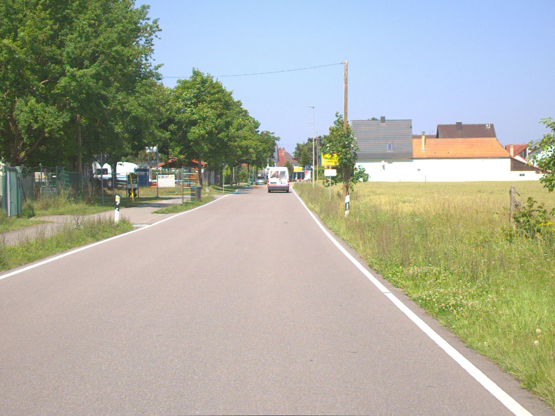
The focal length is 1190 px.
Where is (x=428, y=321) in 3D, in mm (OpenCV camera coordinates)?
(1657, 1239, 13032)

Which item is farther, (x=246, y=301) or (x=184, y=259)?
(x=184, y=259)

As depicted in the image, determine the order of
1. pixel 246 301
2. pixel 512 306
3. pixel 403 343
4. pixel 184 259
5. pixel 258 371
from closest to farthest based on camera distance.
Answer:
1. pixel 258 371
2. pixel 403 343
3. pixel 512 306
4. pixel 246 301
5. pixel 184 259

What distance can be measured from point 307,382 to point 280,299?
631 centimetres

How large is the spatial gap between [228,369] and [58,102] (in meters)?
49.9

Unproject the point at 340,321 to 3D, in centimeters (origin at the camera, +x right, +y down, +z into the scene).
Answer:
(68, 123, 1302)

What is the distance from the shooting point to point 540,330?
10801 mm

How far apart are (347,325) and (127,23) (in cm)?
4751

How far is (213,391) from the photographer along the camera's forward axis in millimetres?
8641

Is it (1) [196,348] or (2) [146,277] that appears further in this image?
(2) [146,277]

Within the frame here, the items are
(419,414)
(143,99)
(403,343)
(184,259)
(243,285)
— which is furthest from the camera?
(143,99)

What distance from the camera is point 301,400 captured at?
27.3 feet

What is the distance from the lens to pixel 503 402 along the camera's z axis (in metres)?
8.32

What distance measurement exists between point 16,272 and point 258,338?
8737 millimetres

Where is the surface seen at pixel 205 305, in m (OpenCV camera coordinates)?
(-0.88, 1.18, 14.48)

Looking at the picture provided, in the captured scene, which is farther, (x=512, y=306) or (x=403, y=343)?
(x=512, y=306)

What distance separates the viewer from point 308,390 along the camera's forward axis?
28.7ft

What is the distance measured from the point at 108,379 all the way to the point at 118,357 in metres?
1.01

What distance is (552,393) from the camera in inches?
332

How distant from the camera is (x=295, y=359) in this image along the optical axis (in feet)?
33.5

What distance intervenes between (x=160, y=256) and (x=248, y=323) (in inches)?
423

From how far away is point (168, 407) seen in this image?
26.6ft

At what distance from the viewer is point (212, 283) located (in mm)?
17521
